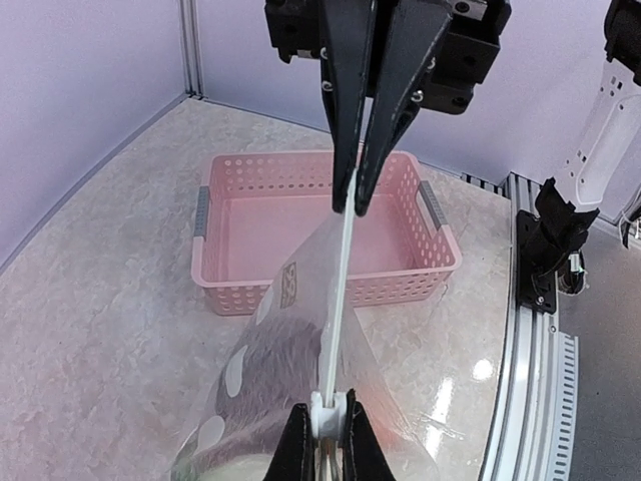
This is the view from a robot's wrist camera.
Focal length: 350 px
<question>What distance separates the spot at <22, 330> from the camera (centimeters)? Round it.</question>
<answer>Roughly 35 cm from the viewpoint.</answer>
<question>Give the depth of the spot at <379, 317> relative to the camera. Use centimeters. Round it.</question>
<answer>It's roughly 42 cm from the lens.</answer>
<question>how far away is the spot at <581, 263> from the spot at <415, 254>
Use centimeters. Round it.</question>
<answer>I'd say 32 cm.</answer>
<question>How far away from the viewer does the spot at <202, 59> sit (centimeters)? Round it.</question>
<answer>Around 70 cm.</answer>
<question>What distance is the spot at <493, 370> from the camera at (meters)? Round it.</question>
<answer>That's 0.39 m.</answer>
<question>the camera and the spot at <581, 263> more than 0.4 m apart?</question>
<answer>yep</answer>
